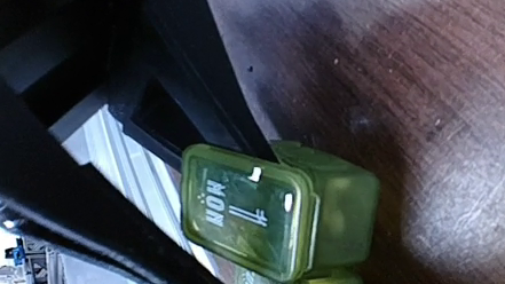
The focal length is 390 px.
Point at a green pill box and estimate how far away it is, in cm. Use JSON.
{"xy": [291, 219], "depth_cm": 8.3}
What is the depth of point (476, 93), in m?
0.086
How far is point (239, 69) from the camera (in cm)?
16.0
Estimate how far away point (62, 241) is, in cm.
8.8
